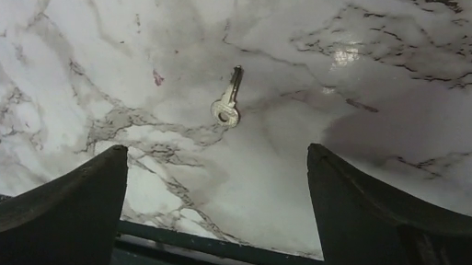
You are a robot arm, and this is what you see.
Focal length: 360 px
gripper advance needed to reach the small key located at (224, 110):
0.029 m
